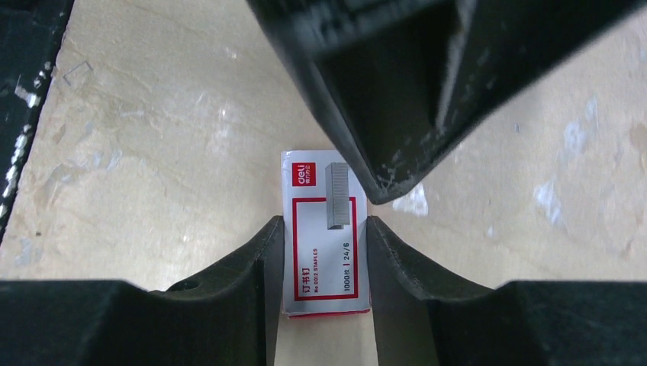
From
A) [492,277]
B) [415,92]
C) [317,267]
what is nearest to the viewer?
[415,92]

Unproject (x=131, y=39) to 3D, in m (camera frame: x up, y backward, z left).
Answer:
(0.072, -0.157, 0.095)

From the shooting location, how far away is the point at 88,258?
149 mm

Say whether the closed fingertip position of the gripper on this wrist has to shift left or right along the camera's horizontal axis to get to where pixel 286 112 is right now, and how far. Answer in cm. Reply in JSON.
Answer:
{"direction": "left", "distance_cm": 1.9}

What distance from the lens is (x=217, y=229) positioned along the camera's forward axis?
0.502 feet

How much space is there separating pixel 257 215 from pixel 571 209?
0.511ft

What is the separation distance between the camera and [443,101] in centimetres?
6.8

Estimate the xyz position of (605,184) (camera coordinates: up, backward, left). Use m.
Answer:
(0.002, -0.167, -0.140)

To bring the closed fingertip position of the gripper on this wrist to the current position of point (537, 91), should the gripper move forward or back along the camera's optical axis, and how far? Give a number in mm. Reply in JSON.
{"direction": "forward", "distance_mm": 18}

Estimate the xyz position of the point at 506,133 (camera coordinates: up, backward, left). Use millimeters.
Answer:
(28, -165, -89)

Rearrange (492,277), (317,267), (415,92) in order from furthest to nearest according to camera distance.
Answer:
(492,277) → (317,267) → (415,92)

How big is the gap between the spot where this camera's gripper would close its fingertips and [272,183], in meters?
0.03

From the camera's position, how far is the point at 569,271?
16.2 cm

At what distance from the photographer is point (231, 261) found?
9.2 centimetres

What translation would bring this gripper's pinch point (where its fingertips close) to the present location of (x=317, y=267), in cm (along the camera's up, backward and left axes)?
(-1.8, 1.2, 0.4)

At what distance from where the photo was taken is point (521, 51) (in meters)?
0.06

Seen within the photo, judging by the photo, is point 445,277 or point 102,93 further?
point 102,93

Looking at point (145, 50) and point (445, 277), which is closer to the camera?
point (445, 277)

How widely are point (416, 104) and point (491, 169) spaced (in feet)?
0.38

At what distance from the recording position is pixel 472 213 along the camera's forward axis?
0.529 feet

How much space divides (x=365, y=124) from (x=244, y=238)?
0.10 meters

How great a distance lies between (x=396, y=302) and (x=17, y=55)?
196 millimetres

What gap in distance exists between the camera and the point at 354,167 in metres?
0.08

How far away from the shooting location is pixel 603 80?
17.1 cm

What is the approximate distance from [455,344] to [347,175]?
9.6cm

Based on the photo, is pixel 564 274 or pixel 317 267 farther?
pixel 564 274

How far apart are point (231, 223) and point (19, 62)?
0.401 feet
